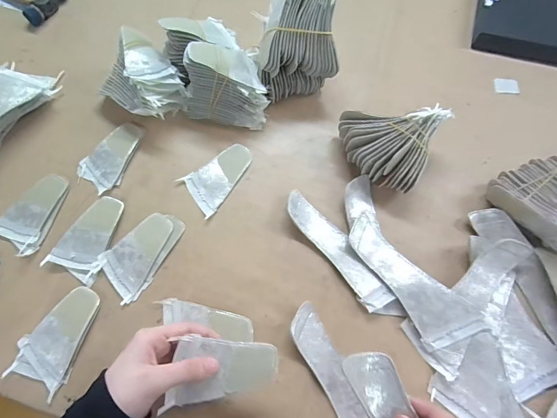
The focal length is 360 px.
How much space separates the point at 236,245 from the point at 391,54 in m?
0.352

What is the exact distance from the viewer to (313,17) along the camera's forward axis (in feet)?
1.372

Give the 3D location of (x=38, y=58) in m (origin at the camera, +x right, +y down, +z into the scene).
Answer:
(-0.345, -0.217, 0.483)

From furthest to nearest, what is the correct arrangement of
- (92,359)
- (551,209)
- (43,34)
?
(43,34)
(551,209)
(92,359)

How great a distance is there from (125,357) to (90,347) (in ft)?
0.324

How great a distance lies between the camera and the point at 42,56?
1.590 feet

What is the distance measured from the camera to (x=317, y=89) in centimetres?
48.7

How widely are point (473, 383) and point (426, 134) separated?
26.1cm

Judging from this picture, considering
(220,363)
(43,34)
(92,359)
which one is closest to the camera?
(220,363)

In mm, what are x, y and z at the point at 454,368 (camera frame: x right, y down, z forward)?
(175, 160, 379)

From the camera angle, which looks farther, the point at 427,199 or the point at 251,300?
the point at 427,199

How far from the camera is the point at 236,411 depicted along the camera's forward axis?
0.351 meters

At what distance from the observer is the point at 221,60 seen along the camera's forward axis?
0.409 m

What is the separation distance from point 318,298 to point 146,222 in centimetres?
21.5

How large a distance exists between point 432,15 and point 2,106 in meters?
0.605

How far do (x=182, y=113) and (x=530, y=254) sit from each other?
17.17 inches

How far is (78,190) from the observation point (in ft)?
1.382

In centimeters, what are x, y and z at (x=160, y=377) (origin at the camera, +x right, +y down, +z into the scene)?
(-9.4, 13.4, 27.6)

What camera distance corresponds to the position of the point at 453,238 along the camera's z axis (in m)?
0.433

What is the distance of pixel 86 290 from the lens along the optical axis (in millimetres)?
374

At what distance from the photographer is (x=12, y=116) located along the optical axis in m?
0.425

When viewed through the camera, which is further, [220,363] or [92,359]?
[92,359]

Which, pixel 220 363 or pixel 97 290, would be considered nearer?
pixel 220 363
